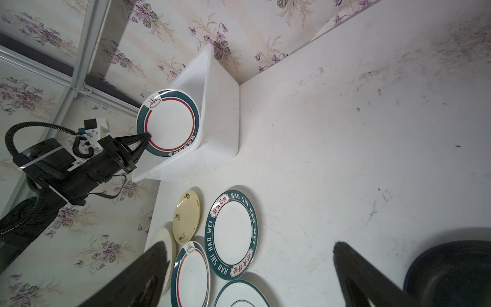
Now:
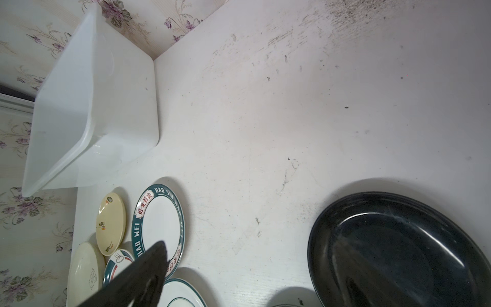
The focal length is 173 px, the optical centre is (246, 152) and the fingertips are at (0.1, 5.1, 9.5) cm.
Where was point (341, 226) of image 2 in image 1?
[450, 274]
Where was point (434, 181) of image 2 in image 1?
out of view
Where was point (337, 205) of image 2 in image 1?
[445, 249]
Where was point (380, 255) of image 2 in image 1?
out of view
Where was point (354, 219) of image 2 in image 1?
[468, 270]
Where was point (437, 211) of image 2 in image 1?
out of view
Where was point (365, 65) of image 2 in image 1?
[485, 105]
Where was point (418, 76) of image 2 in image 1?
out of view
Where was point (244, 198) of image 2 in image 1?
[322, 220]
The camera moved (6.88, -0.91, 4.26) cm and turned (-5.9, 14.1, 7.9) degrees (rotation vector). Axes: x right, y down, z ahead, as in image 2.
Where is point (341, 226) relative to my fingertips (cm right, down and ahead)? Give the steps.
In image 1: (450, 274)
Lens distortion: small
Without the rotation = (450, 274) rotated by (5.9, -14.1, -7.9) degrees = (373, 209)
Disparity in x = 373 - 341 = 32 px
Pixels from centre = 373 - 246 = 127 px
Depth = (focal length * move right - pixels from centre * move ahead) / disparity = (173 * 6.88 - 127 * 4.26) / 32 = (1190.24 - 541.02) / 32 = 649.22 / 32 = 20.3 cm
Right of the camera ≈ 11.2 cm
Down from the camera ≈ 8.1 cm
From the fingertips = (right, down, depth) - fingertips = (11.2, 8.1, 20.3) - (0.1, 5.1, 9.5) = (11.1, 3.0, 10.8) cm
Would the fingertips close on that exact spot? no
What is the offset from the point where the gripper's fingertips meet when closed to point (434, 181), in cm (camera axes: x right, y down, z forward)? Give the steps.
In image 1: out of view, so can't triangulate
Estimated depth ≈ 18.0 cm
Right of the camera ≈ 19.7 cm
Down from the camera ≈ 2.8 cm
From the fingertips = (right, down, depth) - fingertips = (19.7, 2.8, 18.0) - (0.1, 5.1, 9.5) = (19.6, -2.3, 8.5) cm
Would the fingertips close on that exact spot? no
